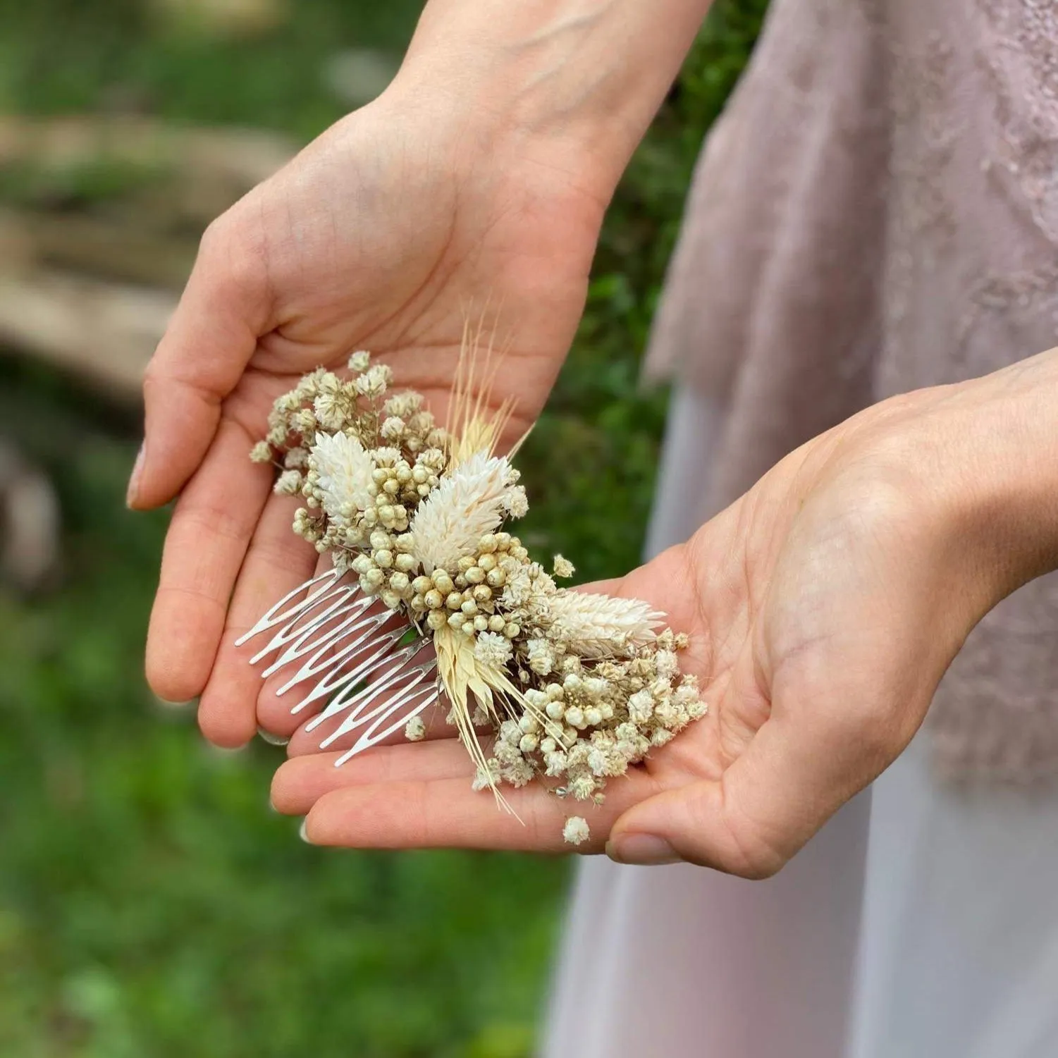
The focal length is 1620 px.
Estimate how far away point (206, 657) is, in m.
0.39
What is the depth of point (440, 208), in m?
0.41
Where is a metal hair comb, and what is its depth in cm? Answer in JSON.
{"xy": [347, 660], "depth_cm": 39.8}
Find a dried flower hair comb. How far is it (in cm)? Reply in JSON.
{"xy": [450, 595], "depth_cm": 38.5}
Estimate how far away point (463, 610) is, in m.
0.38
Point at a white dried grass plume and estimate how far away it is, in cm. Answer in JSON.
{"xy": [462, 511], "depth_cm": 38.4}
